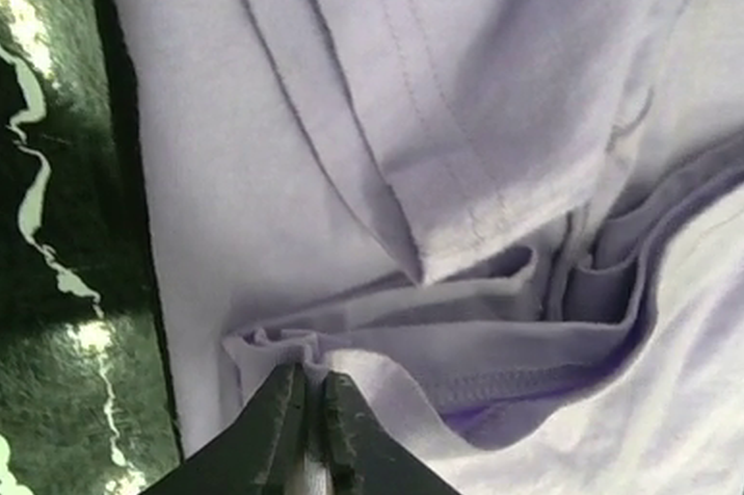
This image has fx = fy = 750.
Right now, the cloth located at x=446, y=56 is 8 cm from the gripper tips.
